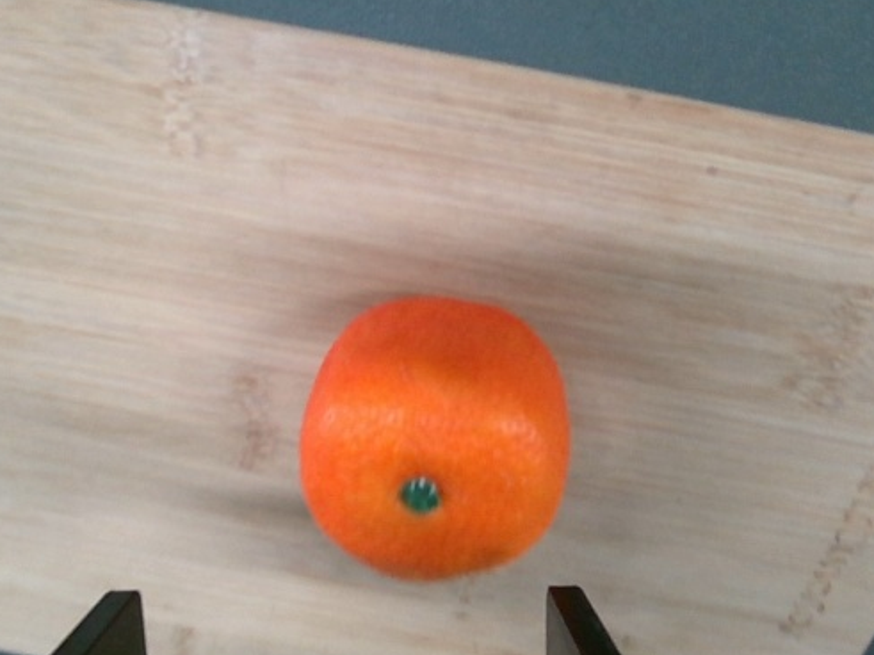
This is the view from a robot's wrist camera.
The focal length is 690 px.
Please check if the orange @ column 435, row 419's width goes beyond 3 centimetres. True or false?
true
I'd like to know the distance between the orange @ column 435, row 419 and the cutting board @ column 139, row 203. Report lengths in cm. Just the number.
10.3
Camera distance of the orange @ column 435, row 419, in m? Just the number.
0.150
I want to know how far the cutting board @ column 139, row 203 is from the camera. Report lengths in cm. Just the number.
18.7
